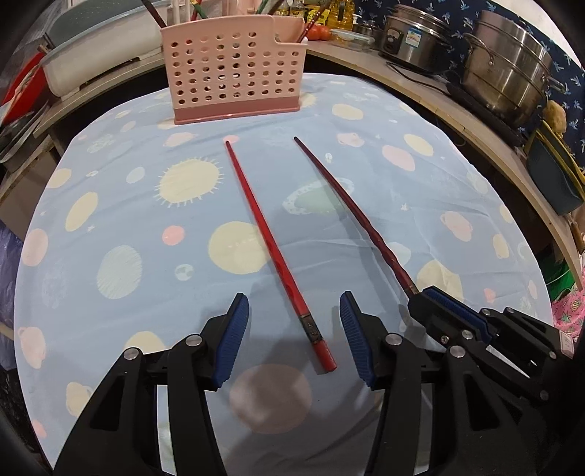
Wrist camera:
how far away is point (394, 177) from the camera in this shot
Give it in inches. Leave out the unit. 8.8
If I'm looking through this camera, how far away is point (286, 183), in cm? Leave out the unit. 20.0
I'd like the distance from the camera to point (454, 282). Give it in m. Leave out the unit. 0.158
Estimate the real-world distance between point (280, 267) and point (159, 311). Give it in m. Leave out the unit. 0.090
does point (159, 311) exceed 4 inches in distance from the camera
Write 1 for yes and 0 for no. 1
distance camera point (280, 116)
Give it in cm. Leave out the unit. 27.4
